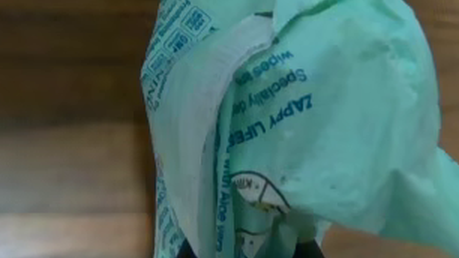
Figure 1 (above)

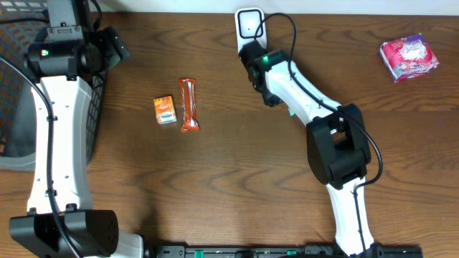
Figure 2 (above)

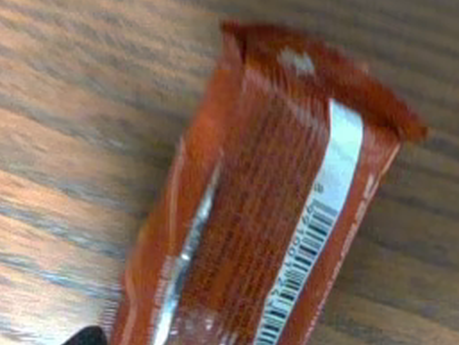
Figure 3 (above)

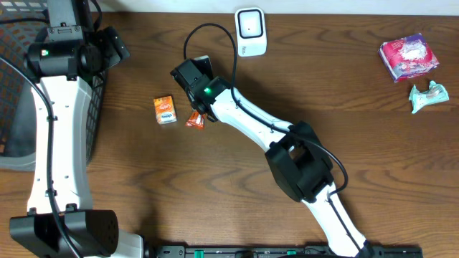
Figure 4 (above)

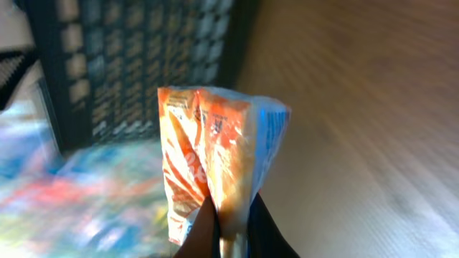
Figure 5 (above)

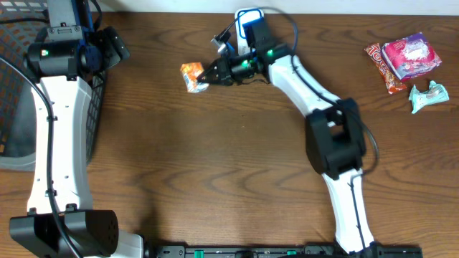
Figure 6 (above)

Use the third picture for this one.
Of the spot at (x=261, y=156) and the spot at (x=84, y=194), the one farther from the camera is the spot at (x=84, y=194).
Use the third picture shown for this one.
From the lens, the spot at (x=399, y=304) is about 5.3 inches away.
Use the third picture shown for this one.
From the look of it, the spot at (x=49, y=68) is 5.5 inches from the camera.
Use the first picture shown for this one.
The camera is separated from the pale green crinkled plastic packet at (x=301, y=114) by 2.7 inches.
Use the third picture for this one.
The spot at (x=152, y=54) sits 5.5 inches from the camera.
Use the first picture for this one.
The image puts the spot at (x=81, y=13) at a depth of 4.4 inches.
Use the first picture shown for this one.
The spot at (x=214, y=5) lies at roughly 3.1 inches from the camera.
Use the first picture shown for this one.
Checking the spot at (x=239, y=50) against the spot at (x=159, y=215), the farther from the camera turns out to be the spot at (x=159, y=215).
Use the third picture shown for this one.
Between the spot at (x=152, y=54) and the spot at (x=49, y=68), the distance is 0.9 inches.
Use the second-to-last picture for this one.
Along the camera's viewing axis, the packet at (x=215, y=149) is 3.0 inches out.
